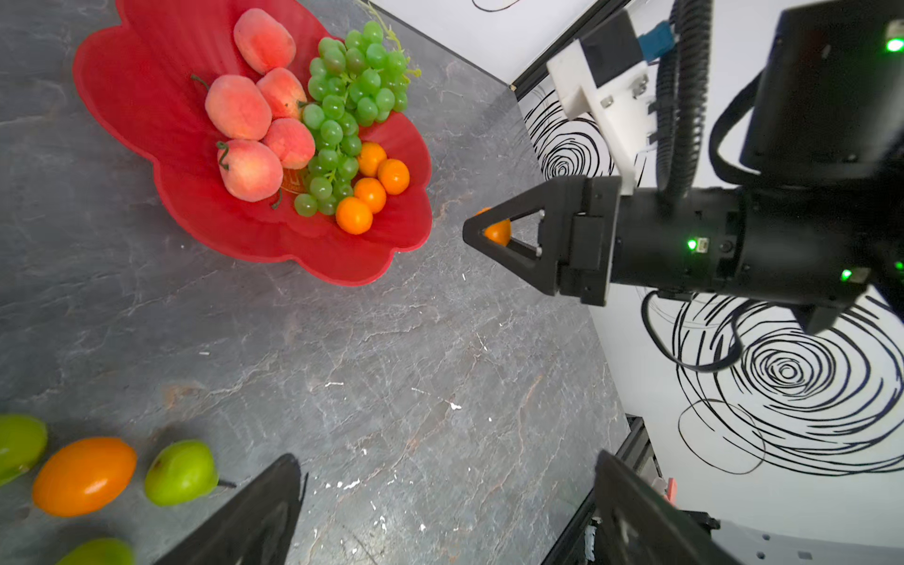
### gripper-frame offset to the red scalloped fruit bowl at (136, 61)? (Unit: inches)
7.8 left, 4.6 up and 7.0 forward

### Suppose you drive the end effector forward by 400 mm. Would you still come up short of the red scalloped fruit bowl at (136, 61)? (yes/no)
No.

